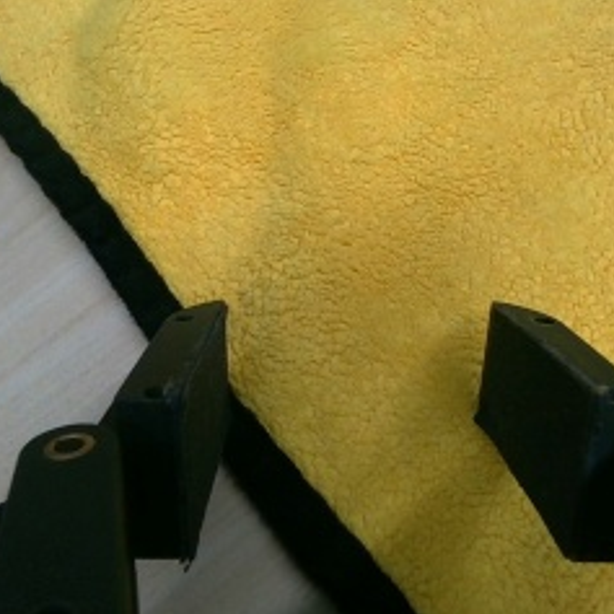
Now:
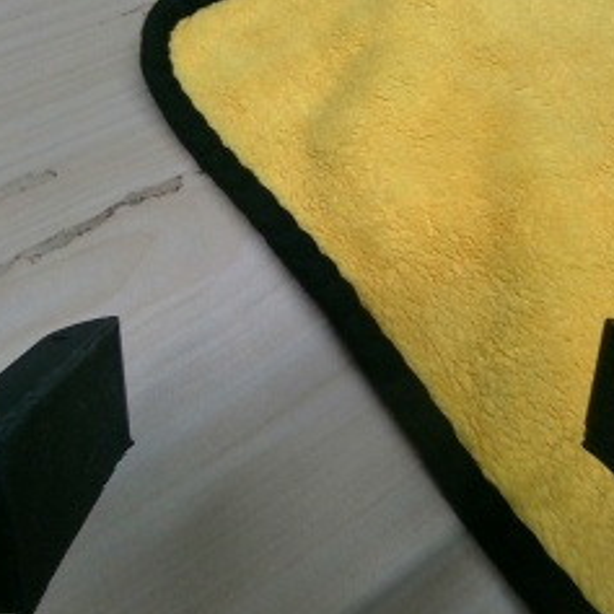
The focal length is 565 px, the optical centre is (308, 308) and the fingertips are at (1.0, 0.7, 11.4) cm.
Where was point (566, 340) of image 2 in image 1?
[342, 245]
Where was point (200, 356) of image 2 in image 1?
out of view
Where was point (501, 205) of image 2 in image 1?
[284, 100]
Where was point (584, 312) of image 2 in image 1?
[367, 211]
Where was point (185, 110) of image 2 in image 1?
out of view
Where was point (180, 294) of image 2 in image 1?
out of view
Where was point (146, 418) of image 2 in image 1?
out of view
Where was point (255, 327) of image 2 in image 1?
[10, 262]
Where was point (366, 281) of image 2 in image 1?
[128, 200]
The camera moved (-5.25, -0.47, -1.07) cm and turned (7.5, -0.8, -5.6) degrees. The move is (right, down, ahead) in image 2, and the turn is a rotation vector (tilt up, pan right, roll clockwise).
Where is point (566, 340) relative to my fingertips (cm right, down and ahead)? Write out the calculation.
Match in image 1: (342, 245)
Lens distortion: small
Corrected for the turn = (342, 245) rotated by (-7.5, 0.8, 5.6) degrees = (352, 323)
Disparity in x = 352 − 566 = -214 px
Pixels from centre = 352 − 308 = 44 px
Depth = (focal length × move right − pixels from centre × move ahead) / disparity = (565 × (-5.25) − 44 × (-1.07)) / (-214) = (-2966.25 − (-47.08)) / (-214) = -2919.17 / (-214) = 13.6 cm
Right of the camera = (x − centre x) × depth / focal length = (566 − 308) × 13.6 / 565 = 6.2 cm
Down from the camera = (y − centre y) × depth / focal length = (340 − 308) × 13.6 / 565 = 0.8 cm
From the fingertips = (right, down, depth) − fingertips = (6.2, 0.8, 13.6) − (1.0, 0.7, 11.4) = (5.2, 0.1, 2.2) cm
Is that point where the fingertips would close? no
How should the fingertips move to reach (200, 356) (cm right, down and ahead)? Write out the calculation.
Match in image 1: out of view, so can't triangulate
Depth ≈ 13.5 cm
Right of the camera = (x − centre x) × depth / focal length = (200 − 308) × 13.5 / 565 = -2.6 cm
Down from the camera = (y − centre y) × depth / focal length = (356 − 308) × 13.5 / 565 = 1.1 cm
From the fingertips = (right, down, depth) − fingertips = (-2.6, 1.1, 13.5) − (1.0, 0.7, 11.4) = (-3.6, 0.4, 2.1) cm
Is that point where the fingertips would close? no
